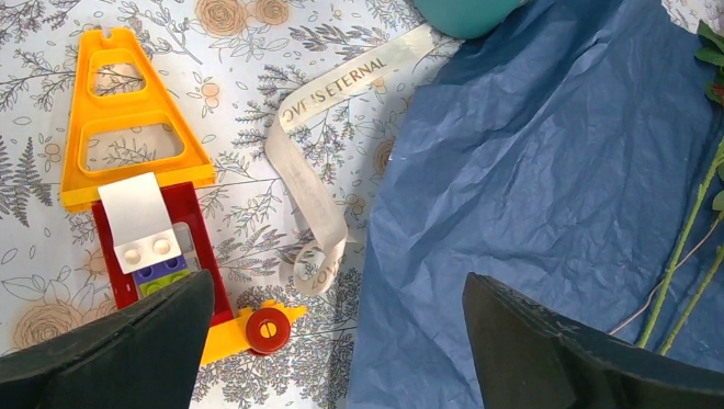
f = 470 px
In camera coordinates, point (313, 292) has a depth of 338 mm.
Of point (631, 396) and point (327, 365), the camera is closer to point (631, 396).
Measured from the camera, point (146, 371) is 97 mm away.
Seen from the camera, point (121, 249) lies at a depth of 243 mm.
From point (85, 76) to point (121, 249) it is 146 mm.
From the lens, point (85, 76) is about 315 mm away.
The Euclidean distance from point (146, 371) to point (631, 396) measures 90 mm.
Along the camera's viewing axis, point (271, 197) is 356 mm out.
